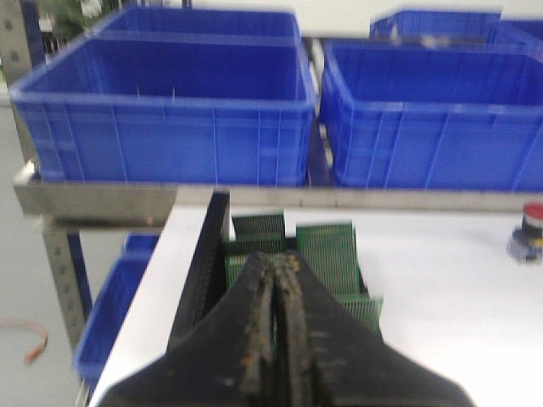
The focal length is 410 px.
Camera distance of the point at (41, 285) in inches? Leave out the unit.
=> 61.0
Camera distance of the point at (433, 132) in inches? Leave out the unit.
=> 23.8
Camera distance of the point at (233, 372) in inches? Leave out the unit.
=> 2.4
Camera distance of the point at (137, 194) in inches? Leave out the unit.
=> 25.5
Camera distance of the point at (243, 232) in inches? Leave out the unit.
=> 18.5
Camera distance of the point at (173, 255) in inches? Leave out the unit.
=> 21.4
